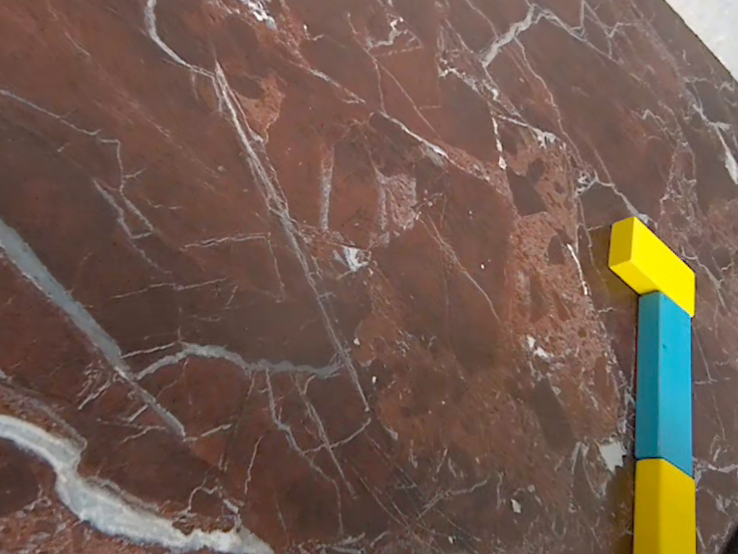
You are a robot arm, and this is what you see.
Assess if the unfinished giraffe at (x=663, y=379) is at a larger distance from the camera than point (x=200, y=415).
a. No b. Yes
b.
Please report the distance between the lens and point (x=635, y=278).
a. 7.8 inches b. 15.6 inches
b.
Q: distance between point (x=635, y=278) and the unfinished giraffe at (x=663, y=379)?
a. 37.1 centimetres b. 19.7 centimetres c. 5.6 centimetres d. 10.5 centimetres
c.
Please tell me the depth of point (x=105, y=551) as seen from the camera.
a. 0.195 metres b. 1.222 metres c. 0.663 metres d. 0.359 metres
a.
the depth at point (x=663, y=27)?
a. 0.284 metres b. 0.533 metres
b.
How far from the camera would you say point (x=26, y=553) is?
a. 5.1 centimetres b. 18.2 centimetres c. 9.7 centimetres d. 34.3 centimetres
b.
